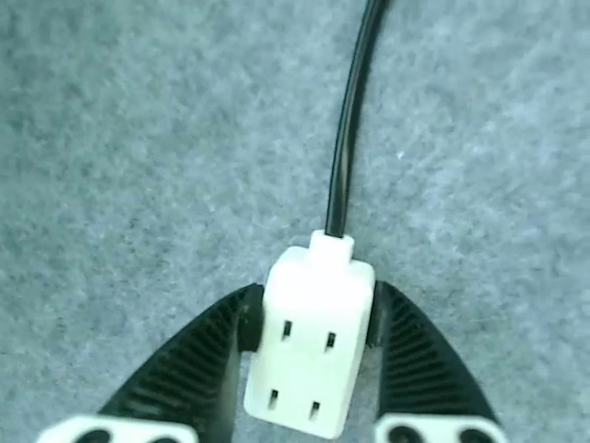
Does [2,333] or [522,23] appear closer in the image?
[522,23]

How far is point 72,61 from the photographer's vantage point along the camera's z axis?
0.138 meters

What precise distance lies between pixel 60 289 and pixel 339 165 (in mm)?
122

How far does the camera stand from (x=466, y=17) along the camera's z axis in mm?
117

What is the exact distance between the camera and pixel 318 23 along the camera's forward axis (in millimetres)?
124

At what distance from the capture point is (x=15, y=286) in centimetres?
16.8

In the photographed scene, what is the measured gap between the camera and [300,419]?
0.120m

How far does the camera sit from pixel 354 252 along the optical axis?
142 millimetres

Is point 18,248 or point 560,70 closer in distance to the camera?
point 560,70

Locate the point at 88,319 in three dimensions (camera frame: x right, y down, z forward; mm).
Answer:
(-87, 39, 167)

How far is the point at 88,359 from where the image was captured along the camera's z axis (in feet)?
0.567

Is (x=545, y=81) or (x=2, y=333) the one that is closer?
(x=545, y=81)

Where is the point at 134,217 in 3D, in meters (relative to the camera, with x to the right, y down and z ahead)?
(-0.062, -0.001, 0.152)

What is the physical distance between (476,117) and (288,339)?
0.279 feet

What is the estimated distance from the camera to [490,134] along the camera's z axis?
0.125 meters

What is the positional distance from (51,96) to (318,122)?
9.3 cm

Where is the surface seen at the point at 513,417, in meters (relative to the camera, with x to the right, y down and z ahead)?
(0.075, 0.071, 0.151)

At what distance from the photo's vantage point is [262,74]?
0.130 metres

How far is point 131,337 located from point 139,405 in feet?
0.300

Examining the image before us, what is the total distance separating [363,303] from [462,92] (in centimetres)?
6.8

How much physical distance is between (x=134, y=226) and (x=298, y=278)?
0.072 meters
